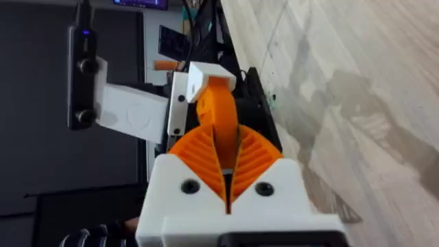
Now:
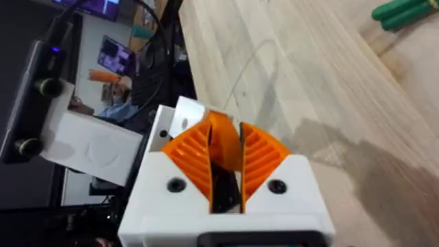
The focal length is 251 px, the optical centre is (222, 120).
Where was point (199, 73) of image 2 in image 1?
[238, 38]
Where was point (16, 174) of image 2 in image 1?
[110, 156]
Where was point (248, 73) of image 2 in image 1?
[279, 25]
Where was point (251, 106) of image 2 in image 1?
[285, 58]
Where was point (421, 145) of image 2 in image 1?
out of view
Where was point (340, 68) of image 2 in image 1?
out of view
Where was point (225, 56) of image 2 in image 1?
[258, 14]
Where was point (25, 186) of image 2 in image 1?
[118, 165]
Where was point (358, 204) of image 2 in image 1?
[392, 135]
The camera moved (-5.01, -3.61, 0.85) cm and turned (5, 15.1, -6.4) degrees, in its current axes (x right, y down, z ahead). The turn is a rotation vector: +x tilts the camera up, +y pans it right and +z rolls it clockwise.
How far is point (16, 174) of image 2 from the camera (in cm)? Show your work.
Same point in image 1: (110, 156)
Lens distortion: small
Without the rotation = (110, 156) rotated by (-5, -15.1, 6.4) degrees = (9, 168)
Shift in x = 9 − 16 = -7 px, too small to triangulate
Depth by eye ≈ 161.4 cm
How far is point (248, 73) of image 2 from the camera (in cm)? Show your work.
Same point in image 1: (279, 25)
Lens distortion: small
Without the rotation = (279, 25) rotated by (-5, -15.1, 6.4) degrees = (220, 55)
Shift in x = 220 − 248 = -28 px
Pixels from centre = 220 − 222 = -2 px
Depth = (focal length × move right − pixels from centre × move ahead) ÷ shift = (251 × (-5.01) − (-2) × 0.85) ÷ (-28) = (-1257.51 − (-1.7)) ÷ (-28) = -1255.81 ÷ (-28) = 44.9 cm
